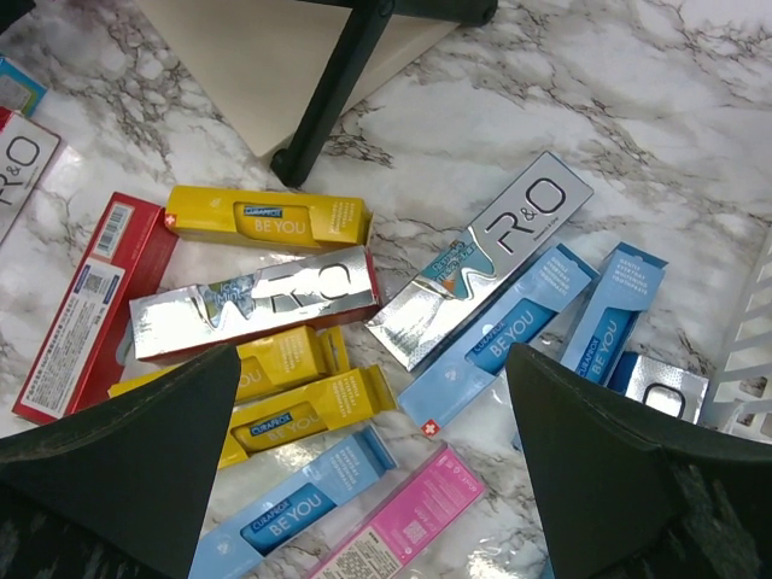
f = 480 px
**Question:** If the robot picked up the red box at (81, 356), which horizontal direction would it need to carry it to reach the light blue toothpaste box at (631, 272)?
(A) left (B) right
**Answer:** B

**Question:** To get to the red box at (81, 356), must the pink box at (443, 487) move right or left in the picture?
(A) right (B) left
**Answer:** B

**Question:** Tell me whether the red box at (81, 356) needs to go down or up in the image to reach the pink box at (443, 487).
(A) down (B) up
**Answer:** A

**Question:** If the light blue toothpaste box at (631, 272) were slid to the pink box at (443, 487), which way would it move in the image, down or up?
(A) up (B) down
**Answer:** B

